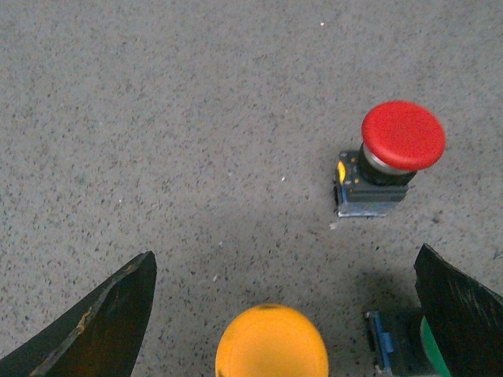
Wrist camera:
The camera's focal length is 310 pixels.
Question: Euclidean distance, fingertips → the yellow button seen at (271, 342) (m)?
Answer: Approximately 0.029 m

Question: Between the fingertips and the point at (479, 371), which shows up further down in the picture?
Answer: The point at (479, 371)

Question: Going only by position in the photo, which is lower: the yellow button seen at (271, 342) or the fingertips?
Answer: The yellow button seen at (271, 342)

